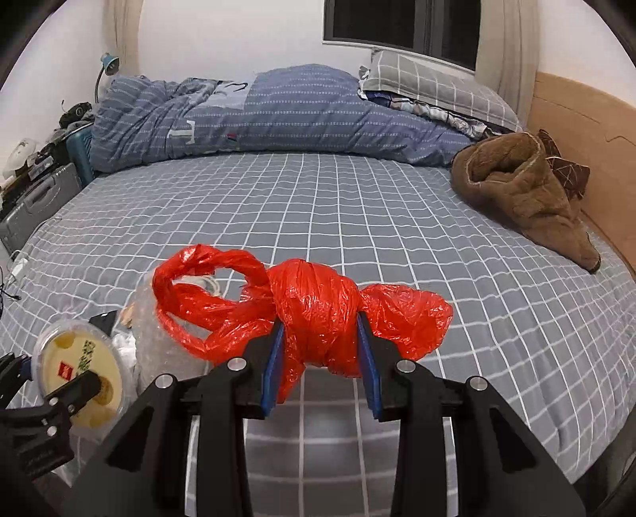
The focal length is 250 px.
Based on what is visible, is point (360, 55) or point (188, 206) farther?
point (360, 55)

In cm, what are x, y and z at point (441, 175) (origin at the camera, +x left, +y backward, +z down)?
(-37.2, -68.1, -26.5)

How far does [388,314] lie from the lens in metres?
0.12

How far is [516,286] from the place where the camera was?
0.30m

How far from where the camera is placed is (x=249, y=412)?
0.06m

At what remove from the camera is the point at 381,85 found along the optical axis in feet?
2.19

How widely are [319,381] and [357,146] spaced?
0.71 m

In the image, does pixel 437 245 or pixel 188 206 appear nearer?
pixel 437 245

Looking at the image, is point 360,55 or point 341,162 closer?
point 341,162

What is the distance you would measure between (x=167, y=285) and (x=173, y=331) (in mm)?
35

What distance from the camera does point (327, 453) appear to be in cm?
15.6

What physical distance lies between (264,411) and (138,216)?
572 millimetres

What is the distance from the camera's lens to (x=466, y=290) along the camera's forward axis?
307 millimetres

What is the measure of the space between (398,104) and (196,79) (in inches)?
32.91

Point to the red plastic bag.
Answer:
(314, 302)

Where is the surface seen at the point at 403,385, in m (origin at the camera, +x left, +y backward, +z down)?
(-0.026, -0.068, 0.040)

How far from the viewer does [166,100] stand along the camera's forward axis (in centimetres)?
69.0

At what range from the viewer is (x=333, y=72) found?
0.70m
